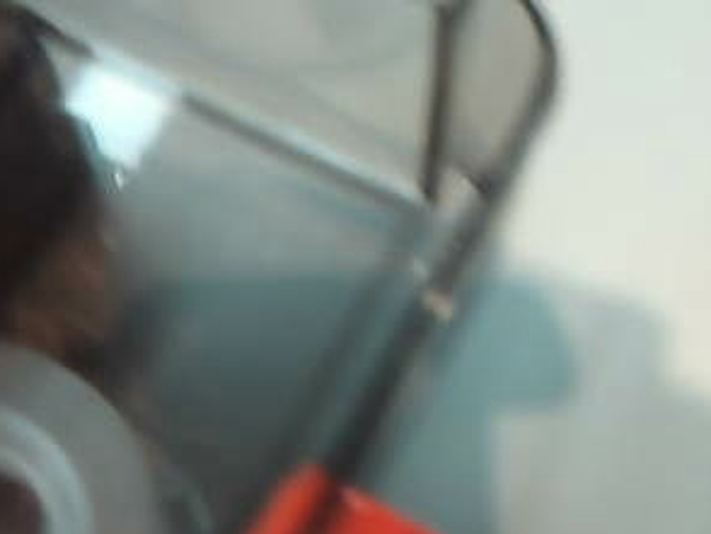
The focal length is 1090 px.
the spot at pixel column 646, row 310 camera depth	21.7 centimetres
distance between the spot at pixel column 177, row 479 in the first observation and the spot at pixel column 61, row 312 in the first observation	4.0 centimetres
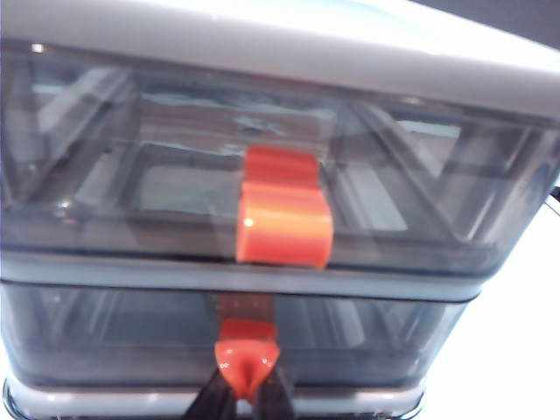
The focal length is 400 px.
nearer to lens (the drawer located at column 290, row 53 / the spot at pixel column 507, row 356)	the drawer located at column 290, row 53
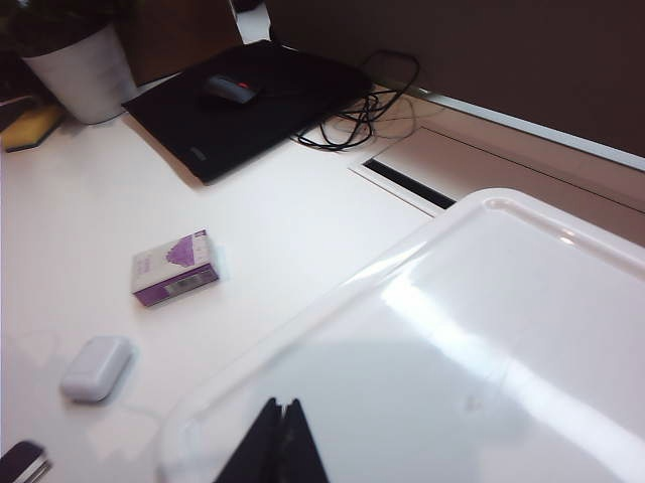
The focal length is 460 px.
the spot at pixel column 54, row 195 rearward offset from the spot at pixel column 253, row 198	12.5 centimetres
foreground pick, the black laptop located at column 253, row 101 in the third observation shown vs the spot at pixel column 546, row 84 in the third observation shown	the spot at pixel column 546, row 84 in the third observation shown
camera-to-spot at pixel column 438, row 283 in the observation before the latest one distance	10.4 centimetres
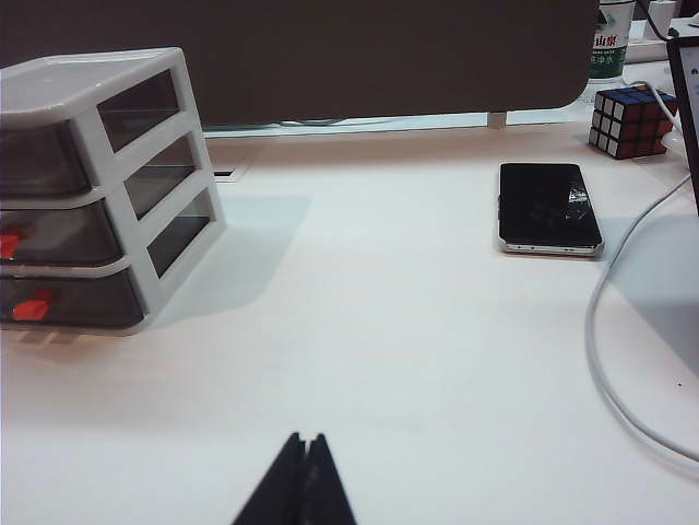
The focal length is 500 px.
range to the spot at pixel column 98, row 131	30.3 centimetres
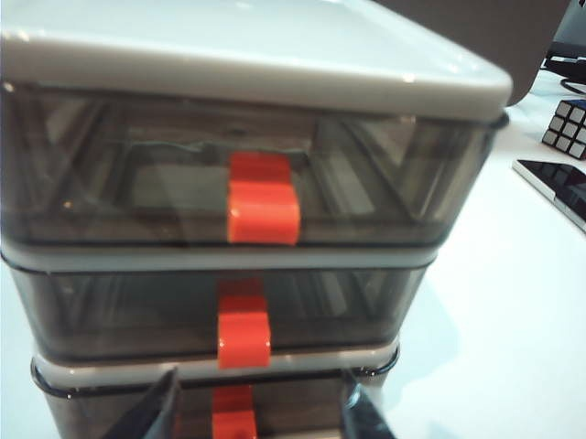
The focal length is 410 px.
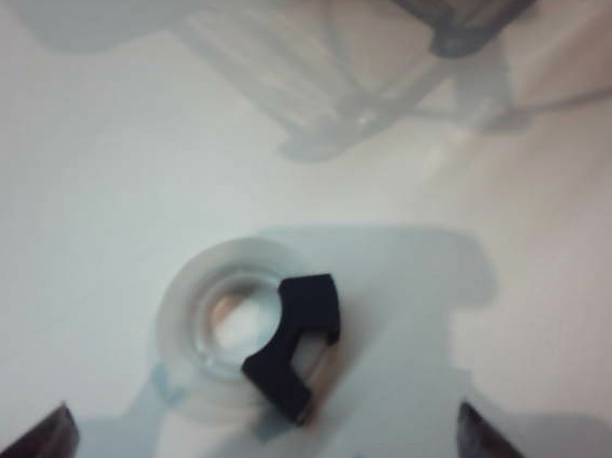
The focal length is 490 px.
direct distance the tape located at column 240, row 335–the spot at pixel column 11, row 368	6.9 centimetres
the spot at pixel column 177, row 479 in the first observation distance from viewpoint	20.0 centimetres
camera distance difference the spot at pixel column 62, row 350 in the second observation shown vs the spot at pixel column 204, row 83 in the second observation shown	3.5 centimetres
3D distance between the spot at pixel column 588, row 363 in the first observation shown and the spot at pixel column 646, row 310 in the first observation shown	1.8 centimetres
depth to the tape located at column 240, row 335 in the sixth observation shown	15.1 centimetres
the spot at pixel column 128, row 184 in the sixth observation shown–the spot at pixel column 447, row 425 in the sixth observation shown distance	13.1 centimetres
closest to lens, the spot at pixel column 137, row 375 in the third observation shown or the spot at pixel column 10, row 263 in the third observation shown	the spot at pixel column 137, row 375 in the third observation shown
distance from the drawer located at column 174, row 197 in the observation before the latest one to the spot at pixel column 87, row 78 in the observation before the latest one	3.3 centimetres
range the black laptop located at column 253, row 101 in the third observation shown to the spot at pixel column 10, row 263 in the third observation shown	37.2 centimetres
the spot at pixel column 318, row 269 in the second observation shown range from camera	9.7 centimetres
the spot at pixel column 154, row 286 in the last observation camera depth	15.9 centimetres
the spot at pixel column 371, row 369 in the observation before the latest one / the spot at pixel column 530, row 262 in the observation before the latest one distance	22.2 centimetres
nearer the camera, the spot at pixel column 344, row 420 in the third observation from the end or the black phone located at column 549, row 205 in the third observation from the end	the spot at pixel column 344, row 420 in the third observation from the end
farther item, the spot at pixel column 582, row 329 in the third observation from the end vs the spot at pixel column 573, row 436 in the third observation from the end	the spot at pixel column 582, row 329 in the third observation from the end
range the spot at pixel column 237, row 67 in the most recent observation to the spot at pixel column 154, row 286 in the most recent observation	9.3 centimetres
